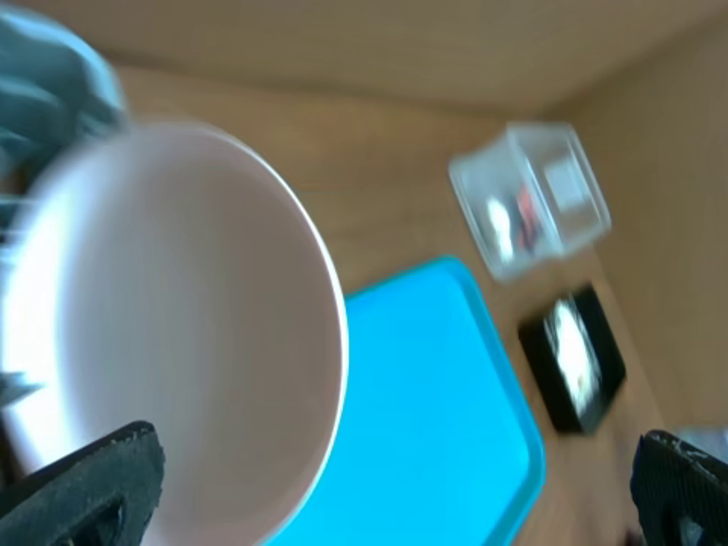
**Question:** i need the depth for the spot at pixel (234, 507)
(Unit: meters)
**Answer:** About 0.207 m

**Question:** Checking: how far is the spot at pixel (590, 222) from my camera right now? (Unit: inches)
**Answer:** About 34.3 in

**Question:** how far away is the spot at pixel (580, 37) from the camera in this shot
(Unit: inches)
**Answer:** About 26.8 in

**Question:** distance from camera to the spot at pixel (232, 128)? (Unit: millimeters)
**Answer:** About 446 mm

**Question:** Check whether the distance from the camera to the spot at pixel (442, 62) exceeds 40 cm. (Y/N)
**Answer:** Y

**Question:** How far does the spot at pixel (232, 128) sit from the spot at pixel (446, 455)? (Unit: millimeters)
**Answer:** About 380 mm

